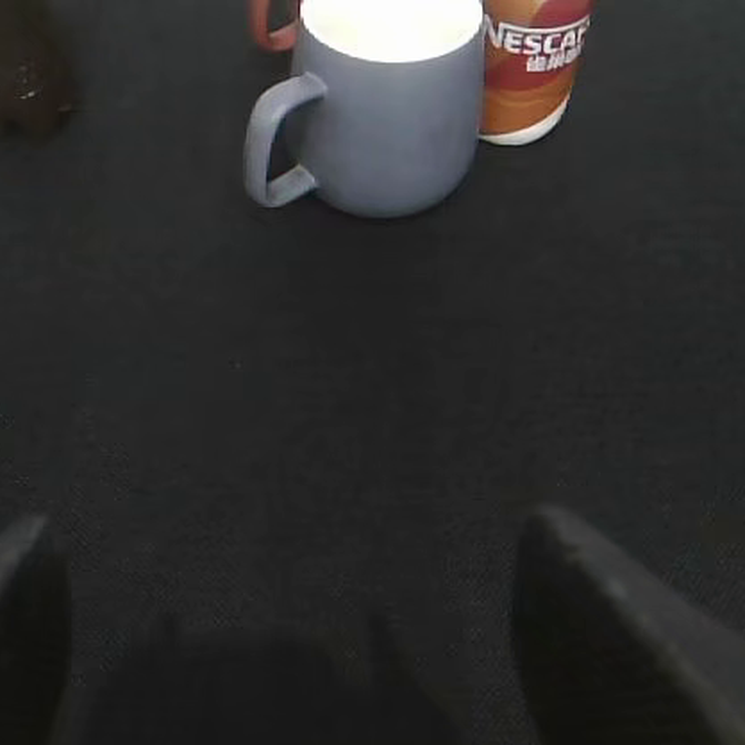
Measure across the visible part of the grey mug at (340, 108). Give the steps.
Real span ≈ 9.1 cm
Endpoints: (254, 108), (479, 108)
Span in pixels = 479 − 254 = 225 px
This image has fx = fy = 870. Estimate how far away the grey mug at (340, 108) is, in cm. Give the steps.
Depth = focal length × real span / span in pixels = 870 × 9.1 / 225 = 35.2 cm
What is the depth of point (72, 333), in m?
0.335
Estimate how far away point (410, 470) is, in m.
0.297
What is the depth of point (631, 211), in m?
0.365
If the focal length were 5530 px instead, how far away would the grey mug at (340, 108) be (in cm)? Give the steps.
Depth = focal length × real span / span in pixels = 5530 × 9.1 / 225 = 223.7 cm
